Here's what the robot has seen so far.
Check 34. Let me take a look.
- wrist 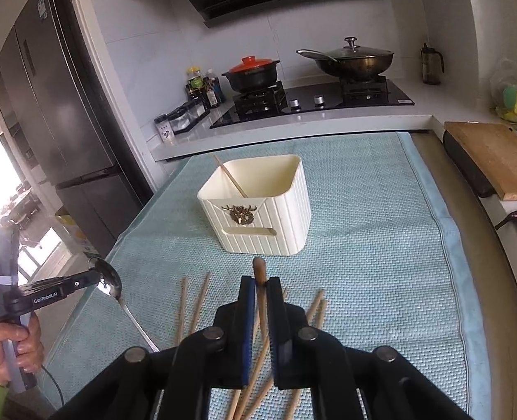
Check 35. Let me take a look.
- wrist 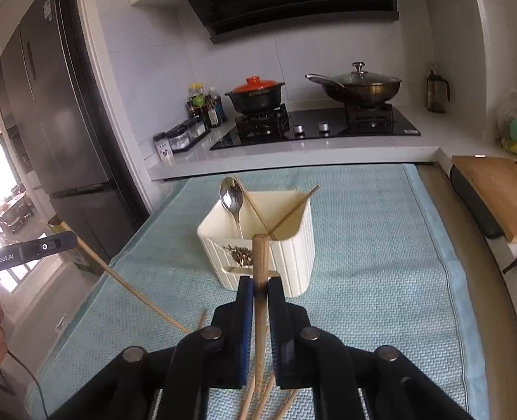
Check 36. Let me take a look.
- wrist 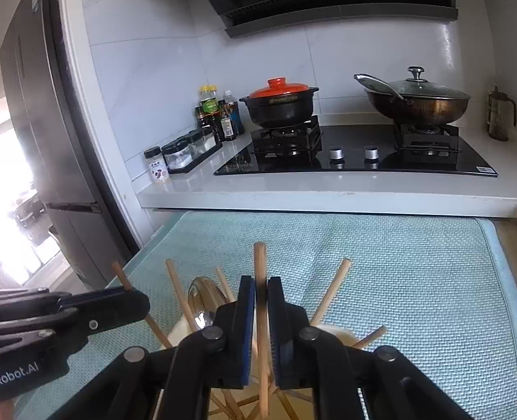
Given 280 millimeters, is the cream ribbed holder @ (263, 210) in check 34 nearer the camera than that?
No.
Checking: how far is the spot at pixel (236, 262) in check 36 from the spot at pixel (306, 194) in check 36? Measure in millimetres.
It's about 198 millimeters.
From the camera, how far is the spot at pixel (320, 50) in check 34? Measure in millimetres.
It's 1044 millimeters away.
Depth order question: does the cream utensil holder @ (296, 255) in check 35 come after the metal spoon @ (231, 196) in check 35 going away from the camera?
No.
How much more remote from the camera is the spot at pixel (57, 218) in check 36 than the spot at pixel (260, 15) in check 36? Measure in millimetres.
369 millimeters, approximately.
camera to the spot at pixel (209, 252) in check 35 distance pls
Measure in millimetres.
That's 388 millimeters.
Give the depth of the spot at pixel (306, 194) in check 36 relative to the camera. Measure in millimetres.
Roughly 517 millimeters from the viewpoint.
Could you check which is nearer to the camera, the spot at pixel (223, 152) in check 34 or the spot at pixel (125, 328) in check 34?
The spot at pixel (125, 328) in check 34 is nearer the lens.
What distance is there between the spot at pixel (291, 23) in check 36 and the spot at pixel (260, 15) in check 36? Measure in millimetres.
124 millimeters or so.
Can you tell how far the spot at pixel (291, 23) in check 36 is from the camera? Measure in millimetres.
The depth is 734 millimeters.
